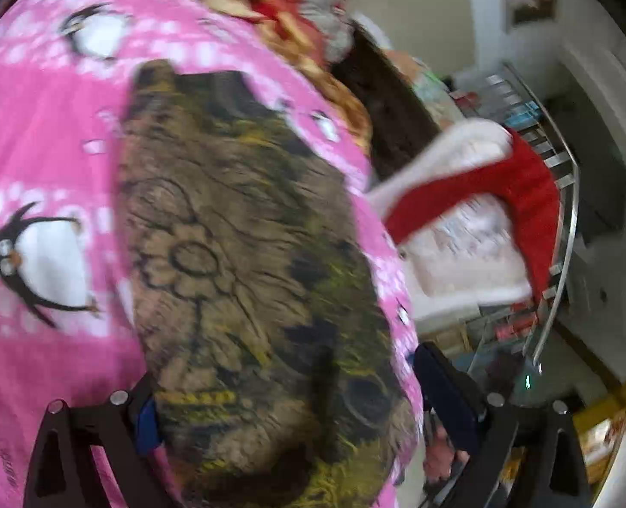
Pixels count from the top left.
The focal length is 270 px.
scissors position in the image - Not in the image
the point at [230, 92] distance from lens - 145 millimeters
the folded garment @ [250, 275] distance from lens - 117 millimeters
